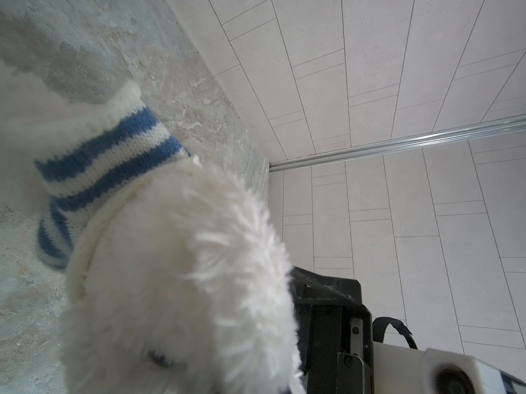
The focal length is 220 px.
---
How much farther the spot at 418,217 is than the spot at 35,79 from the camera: 20.6 inches.
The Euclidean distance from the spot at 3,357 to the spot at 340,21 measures 29.0 inches.
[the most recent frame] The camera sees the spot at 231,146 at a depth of 26.0 inches.
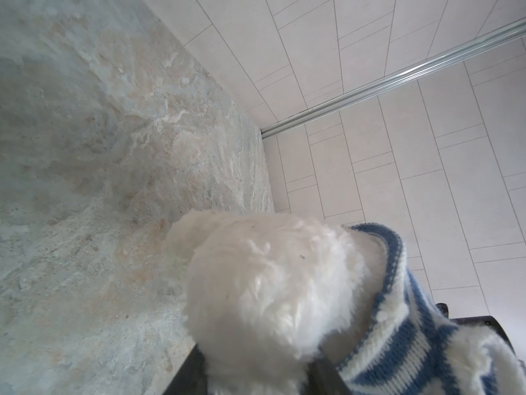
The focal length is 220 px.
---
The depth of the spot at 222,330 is 2.8 inches.
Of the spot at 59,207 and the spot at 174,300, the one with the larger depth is the spot at 174,300.
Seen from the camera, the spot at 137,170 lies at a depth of 12.2 inches.
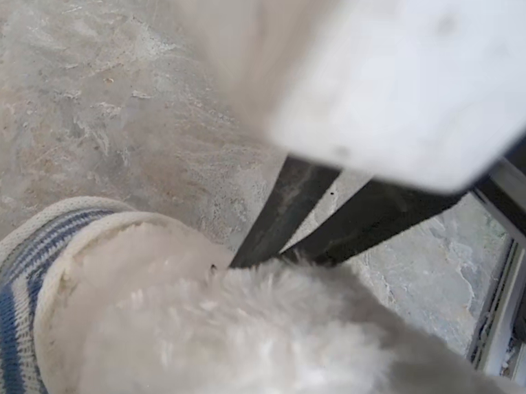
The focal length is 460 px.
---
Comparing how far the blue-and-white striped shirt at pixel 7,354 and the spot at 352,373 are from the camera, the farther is the blue-and-white striped shirt at pixel 7,354.
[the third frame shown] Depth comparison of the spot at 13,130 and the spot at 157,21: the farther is the spot at 157,21.
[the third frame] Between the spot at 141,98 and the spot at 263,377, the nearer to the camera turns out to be the spot at 263,377.
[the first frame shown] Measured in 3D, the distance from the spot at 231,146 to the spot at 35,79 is 17.7 inches.
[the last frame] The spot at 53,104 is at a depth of 18.1 inches.
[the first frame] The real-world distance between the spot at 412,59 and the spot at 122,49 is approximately 25.7 inches.
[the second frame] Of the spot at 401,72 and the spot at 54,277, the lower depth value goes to the spot at 54,277.
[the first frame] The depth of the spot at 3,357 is 7.2 inches.
